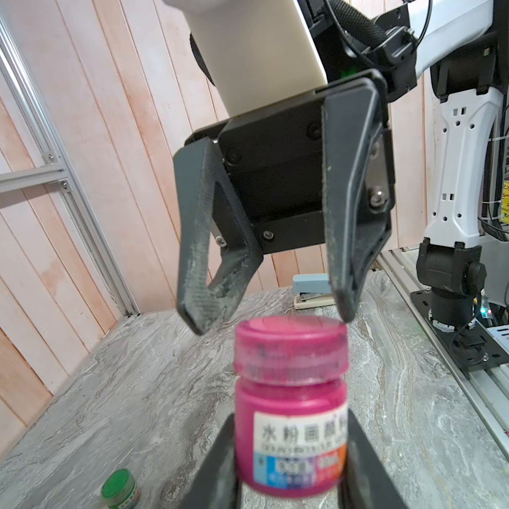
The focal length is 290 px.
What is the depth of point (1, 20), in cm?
55.5
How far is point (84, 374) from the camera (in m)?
0.595
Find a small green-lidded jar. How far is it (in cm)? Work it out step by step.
Location: (119, 486)
Edges: (101, 488), (138, 488)
Apparent size = 138 - 101 = 37 px
True size ≈ 4.2 cm
Depth = focal length × true size / apparent size = 290 × 4.2 / 37 = 32.9 cm
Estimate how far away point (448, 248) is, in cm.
41.3
